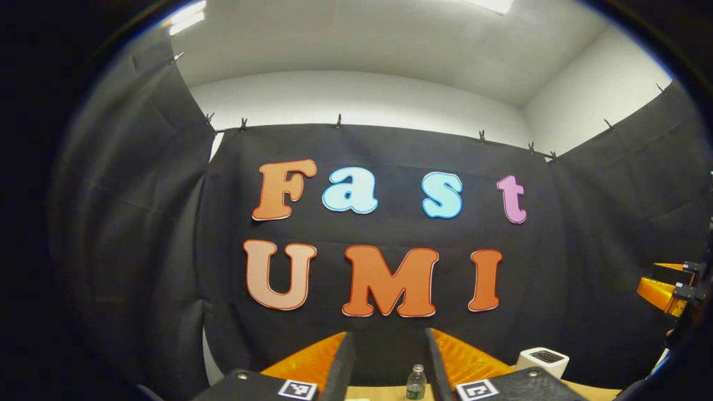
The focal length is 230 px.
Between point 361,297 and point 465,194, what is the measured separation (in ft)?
1.704

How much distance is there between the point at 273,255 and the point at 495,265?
28.63 inches

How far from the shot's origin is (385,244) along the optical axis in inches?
26.00

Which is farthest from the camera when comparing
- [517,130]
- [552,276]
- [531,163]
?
[517,130]

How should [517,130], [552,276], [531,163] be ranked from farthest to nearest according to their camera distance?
[517,130]
[531,163]
[552,276]

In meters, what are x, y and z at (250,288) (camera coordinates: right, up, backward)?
(-0.358, -0.313, -0.620)

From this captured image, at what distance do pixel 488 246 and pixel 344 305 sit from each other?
52.2 centimetres

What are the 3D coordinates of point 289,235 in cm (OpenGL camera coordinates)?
(-21.2, -11.8, -67.1)

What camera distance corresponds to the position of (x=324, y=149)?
0.744 metres

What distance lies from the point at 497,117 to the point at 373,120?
103.8cm

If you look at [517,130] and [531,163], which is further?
[517,130]

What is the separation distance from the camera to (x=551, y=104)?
1.257m

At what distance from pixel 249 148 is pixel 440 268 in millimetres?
814

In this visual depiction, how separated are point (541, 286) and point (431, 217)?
51.2 cm

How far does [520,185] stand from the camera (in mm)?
703

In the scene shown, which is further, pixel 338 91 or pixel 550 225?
pixel 338 91

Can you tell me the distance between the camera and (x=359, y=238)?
2.182ft

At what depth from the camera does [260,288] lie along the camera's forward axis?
2.036ft

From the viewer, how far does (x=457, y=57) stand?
131.2 centimetres

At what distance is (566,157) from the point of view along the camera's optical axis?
70.6 centimetres

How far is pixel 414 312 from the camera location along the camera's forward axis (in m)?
0.594

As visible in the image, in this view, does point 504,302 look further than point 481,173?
No

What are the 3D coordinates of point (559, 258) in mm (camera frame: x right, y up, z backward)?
(746, -227, -543)
